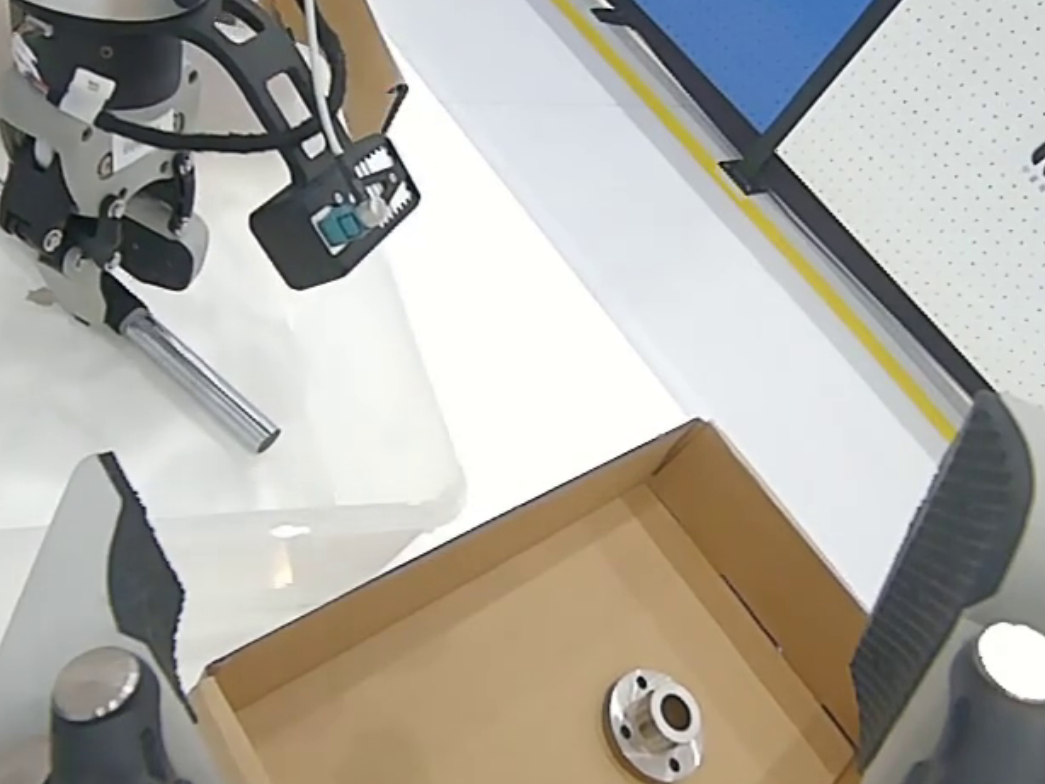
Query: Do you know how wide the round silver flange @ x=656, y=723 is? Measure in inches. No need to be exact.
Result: 2 inches
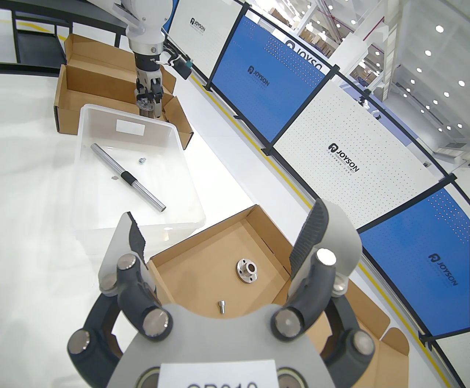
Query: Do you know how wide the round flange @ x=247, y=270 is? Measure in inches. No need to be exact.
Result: 2 inches
